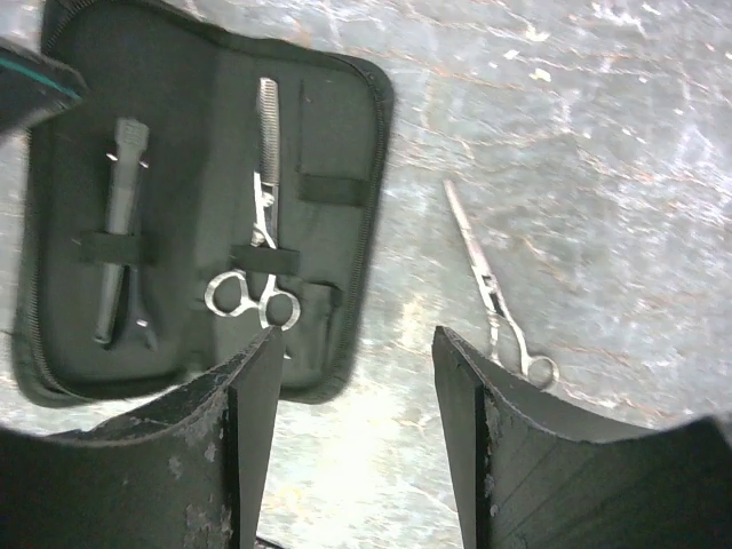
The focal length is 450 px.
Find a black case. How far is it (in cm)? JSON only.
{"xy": [166, 69], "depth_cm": 26.9}
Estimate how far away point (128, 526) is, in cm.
5.6
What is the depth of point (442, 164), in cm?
27.9
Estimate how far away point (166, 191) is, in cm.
27.5
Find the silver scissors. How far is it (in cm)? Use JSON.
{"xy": [492, 294], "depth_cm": 28.7}
